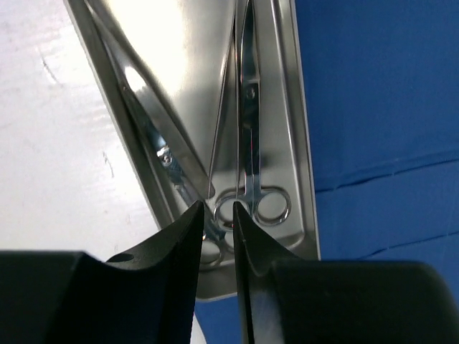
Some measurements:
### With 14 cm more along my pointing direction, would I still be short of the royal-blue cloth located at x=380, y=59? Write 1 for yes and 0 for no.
0

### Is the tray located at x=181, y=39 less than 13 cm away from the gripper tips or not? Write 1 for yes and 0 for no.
1

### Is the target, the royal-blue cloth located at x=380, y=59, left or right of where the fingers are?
Right

